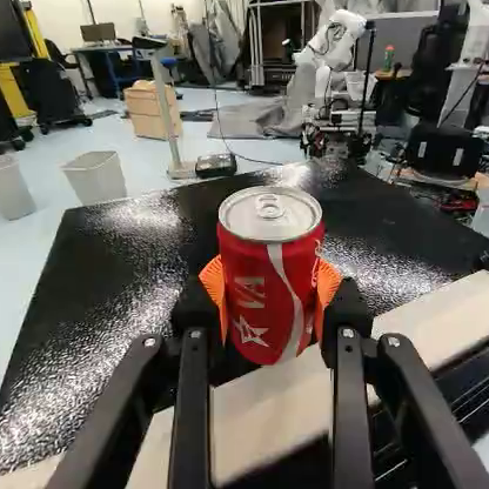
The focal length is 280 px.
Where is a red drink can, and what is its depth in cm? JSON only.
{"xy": [261, 317], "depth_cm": 15.8}
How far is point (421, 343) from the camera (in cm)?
21.3
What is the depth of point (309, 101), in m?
2.699
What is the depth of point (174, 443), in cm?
8.5
